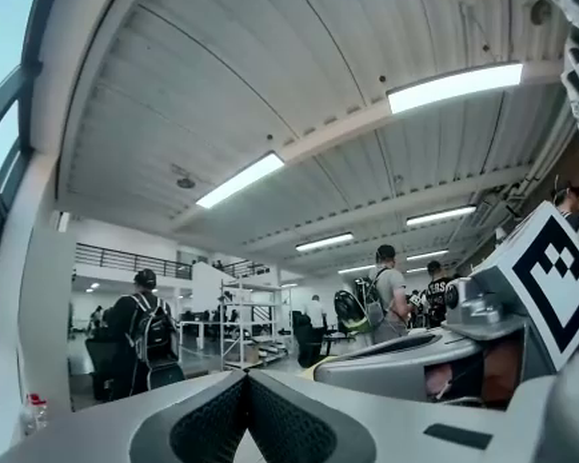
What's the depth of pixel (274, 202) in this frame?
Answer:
The distance between the lens and pixel (274, 202) is 3196 mm.
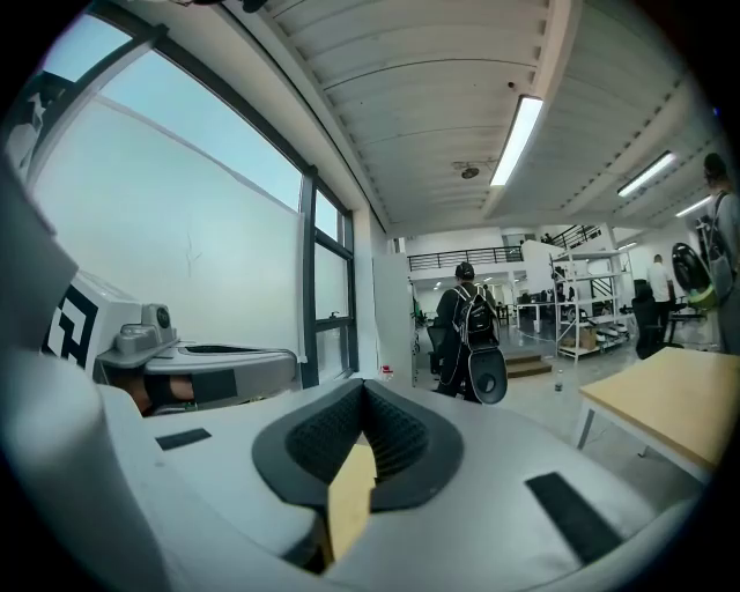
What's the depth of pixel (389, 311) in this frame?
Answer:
The distance between the lens and pixel (389, 311) is 2050 mm.
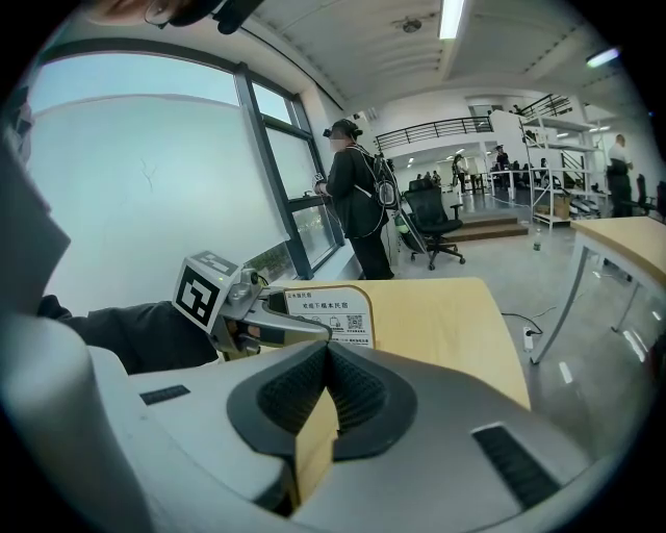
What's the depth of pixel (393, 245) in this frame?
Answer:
The distance between the lens and pixel (393, 245) is 1802 mm.
